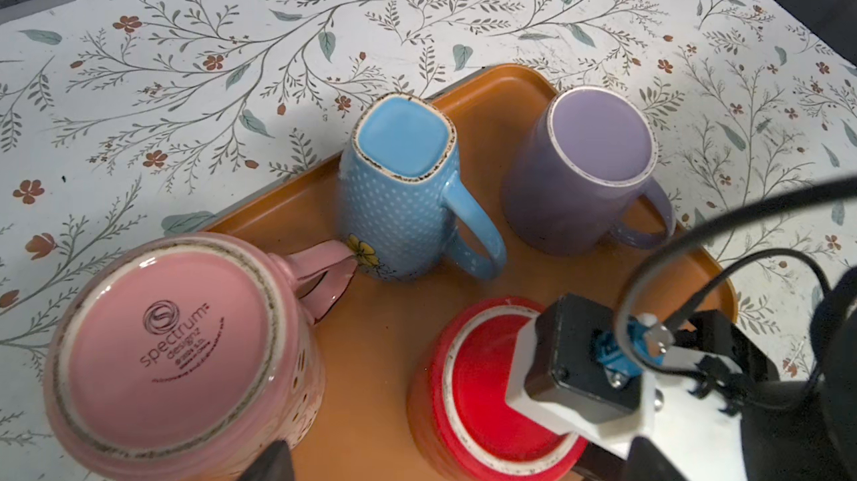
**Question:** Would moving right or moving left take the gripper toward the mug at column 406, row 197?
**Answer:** Left.

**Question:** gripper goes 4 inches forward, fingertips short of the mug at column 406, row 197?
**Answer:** Yes.

